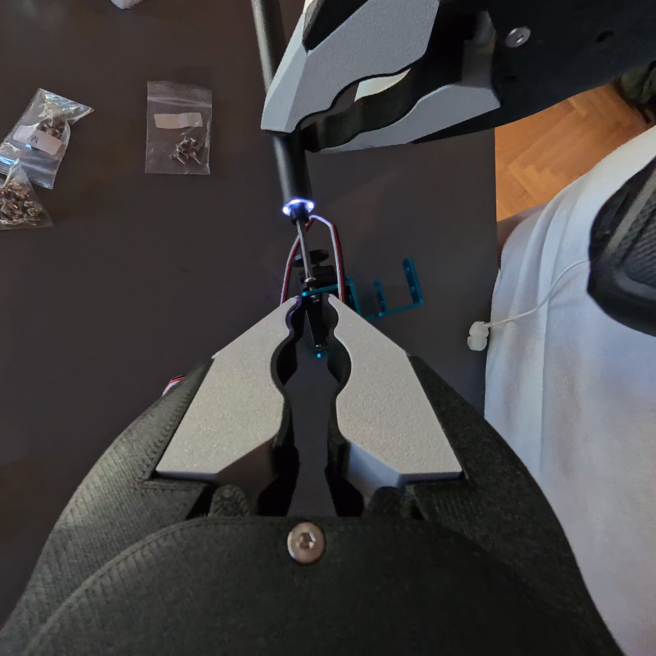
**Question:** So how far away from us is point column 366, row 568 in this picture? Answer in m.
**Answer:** From the lens, point column 366, row 568 is about 0.048 metres away.

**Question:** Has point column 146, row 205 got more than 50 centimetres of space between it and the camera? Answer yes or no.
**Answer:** No.

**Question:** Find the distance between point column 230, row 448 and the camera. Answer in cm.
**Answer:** Looking through the camera, point column 230, row 448 is about 6.8 centimetres away.

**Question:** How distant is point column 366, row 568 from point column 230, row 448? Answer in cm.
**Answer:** From point column 230, row 448 to point column 366, row 568 it is 3.6 centimetres.

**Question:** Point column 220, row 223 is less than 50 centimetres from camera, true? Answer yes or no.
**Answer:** Yes.

